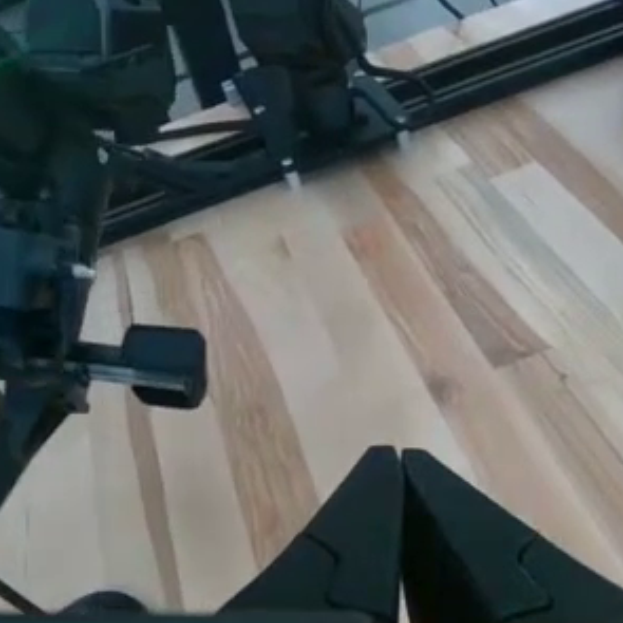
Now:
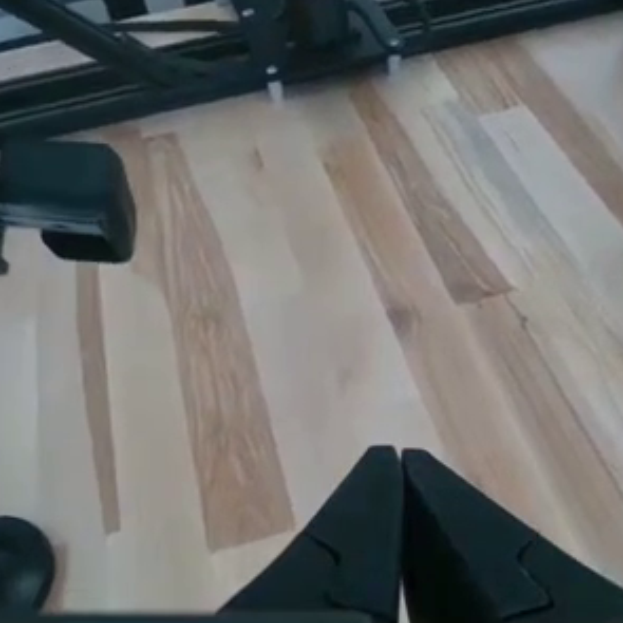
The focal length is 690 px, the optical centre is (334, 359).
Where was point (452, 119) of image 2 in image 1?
[467, 184]
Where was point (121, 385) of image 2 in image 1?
[176, 487]
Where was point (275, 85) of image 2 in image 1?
[292, 175]
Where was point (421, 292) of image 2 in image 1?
[457, 361]
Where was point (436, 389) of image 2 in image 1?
[484, 458]
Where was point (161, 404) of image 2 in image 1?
[216, 502]
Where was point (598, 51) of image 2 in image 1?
[602, 99]
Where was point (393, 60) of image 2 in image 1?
[402, 135]
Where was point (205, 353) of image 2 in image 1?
[253, 447]
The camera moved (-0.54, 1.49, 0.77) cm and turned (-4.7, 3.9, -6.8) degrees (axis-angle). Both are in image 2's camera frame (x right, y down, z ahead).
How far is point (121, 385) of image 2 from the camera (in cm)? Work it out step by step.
Same point in image 1: (176, 487)
Lens distortion: small
Corrected for the turn = (176, 487) rotated by (4.7, -3.9, 6.8) degrees = (117, 409)
Shift in y = 409 - 385 = 24 px
Pixels from centre = 409 - 359 = 50 px
Depth = (focal length * move down - pixels from centre * move ahead) / shift = (690 * 1.49 - 50 * 0.77) / 24 = (1028.1 - 38.5) / 24 = 989.6 / 24 = 41.2 cm
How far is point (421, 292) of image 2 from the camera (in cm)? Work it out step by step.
Same point in image 1: (457, 361)
Lens distortion: small
Corrected for the turn = (457, 361) rotated by (4.7, -3.9, 6.8) degrees = (412, 316)
Shift in y = 316 - 292 = 24 px
Pixels from centre = 316 - 359 = -43 px
Depth = (focal length * move down - pixels from centre * move ahead) / shift = (690 * 1.49 - (-43) * 0.77) / 24 = (1028.1 - (-33.11)) / 24 = 1061.21 / 24 = 44.2 cm
